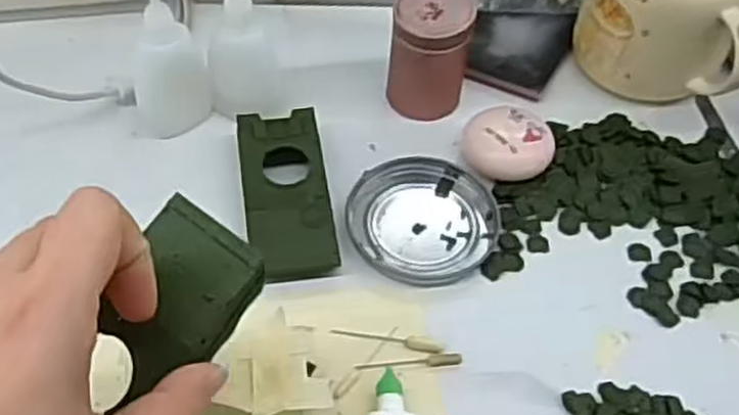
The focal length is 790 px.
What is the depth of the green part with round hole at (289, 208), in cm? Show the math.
Edge pixels: (273, 117), (298, 280)
Actual size ≈ 9.0 cm
Size in pixels = sqrt((298 - 273)^2 + (280 - 117)^2) = 165 px
Distance from the camera = focal length * actual size / size in pixels = 790 * 9.0 / 165 = 43.1 cm
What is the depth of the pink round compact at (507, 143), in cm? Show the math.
Edge pixels: (460, 143), (555, 143)
Actual size ≈ 5.3 cm
Size in pixels = 555 - 460 = 95 px
Distance from the camera = focal length * actual size / size in pixels = 790 * 5.3 / 95 = 44.1 cm
